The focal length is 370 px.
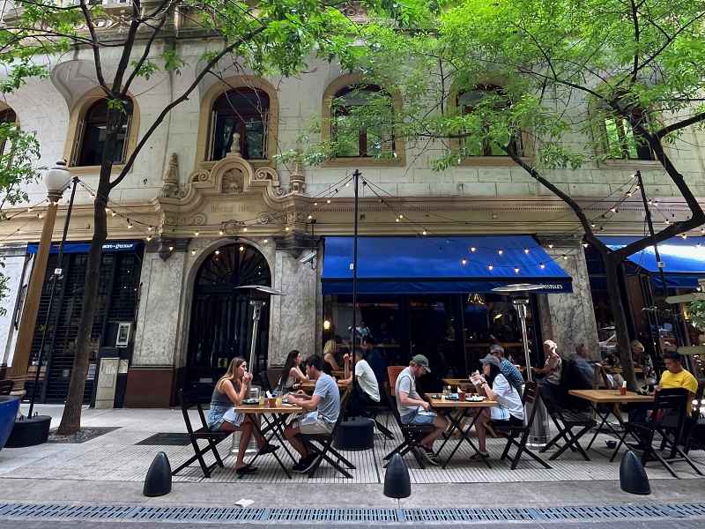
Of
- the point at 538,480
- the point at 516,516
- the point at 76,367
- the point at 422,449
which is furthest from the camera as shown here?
the point at 76,367

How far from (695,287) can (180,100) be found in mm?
12647

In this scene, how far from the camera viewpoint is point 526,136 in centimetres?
1123

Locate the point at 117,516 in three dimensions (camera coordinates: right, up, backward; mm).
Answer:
(-2413, -2586, -3850)

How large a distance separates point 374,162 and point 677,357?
8091 millimetres

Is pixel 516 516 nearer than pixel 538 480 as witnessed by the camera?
Yes

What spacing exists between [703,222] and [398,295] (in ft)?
21.1

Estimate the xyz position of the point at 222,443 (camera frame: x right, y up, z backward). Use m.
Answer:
(-2.29, -3.16, -6.60)

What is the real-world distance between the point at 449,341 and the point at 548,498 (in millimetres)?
5917

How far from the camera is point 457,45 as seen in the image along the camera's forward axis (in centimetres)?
859

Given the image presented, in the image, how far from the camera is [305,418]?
5.11 meters

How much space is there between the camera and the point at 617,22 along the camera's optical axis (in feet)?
23.7

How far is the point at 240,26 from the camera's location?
7.69 m

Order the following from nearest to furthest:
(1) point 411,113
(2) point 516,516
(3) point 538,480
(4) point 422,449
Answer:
1. (2) point 516,516
2. (3) point 538,480
3. (4) point 422,449
4. (1) point 411,113

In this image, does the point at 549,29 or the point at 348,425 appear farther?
the point at 549,29

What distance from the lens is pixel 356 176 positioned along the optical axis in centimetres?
835

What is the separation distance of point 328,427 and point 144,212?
8939 mm

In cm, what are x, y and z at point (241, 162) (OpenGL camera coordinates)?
(-321, 293, -1079)

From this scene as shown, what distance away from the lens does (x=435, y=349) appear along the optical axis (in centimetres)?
1007

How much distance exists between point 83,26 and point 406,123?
11.1 m

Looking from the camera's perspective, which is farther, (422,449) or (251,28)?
(251,28)

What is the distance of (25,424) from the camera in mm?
6289

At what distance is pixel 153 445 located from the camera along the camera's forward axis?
6426mm
